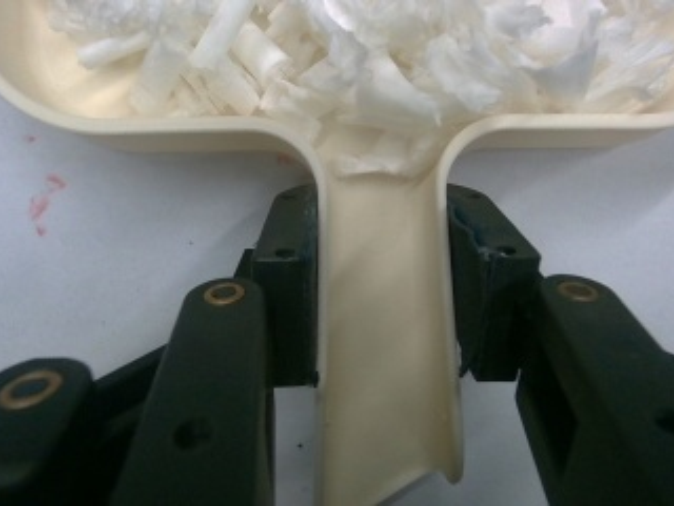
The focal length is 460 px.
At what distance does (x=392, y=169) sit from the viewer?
9.7 cm

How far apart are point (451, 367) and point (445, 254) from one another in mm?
22

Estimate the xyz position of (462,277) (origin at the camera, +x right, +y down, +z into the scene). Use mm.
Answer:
(22, 4, 81)

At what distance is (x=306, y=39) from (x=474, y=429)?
9.5 cm

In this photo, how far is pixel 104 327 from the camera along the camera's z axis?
0.11 metres

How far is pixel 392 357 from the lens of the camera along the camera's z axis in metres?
0.10

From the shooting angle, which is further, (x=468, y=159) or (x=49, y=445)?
(x=468, y=159)

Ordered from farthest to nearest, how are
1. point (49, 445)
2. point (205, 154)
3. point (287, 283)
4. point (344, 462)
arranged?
point (205, 154) > point (344, 462) > point (287, 283) > point (49, 445)

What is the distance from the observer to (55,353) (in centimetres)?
11.1

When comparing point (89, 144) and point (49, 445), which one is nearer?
point (49, 445)

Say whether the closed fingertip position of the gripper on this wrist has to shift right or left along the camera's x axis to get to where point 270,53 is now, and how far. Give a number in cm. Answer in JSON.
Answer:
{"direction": "left", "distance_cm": 2.2}

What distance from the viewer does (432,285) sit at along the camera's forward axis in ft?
0.32

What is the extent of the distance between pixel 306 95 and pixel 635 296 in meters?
0.09

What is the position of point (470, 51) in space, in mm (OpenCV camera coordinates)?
(26, -40, 89)

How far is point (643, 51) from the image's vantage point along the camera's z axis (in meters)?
0.09

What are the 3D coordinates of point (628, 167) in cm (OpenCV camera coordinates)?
(7.3, -2.1, 11.1)

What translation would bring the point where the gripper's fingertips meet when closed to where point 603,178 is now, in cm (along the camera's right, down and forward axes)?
(5.8, -1.4, 0.4)

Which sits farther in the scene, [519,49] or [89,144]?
[89,144]

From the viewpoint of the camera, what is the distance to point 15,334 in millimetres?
112

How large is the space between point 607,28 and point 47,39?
0.394 feet

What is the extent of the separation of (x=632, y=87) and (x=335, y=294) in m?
0.08

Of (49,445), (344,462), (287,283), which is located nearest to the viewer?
(49,445)

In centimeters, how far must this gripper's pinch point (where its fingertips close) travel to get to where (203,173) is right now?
4.5

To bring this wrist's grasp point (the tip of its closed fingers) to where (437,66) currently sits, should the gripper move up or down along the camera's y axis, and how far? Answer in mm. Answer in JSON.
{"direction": "up", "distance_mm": 32}

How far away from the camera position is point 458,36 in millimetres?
89

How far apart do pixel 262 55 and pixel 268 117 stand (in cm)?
1.2

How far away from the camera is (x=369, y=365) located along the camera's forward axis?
0.318 ft
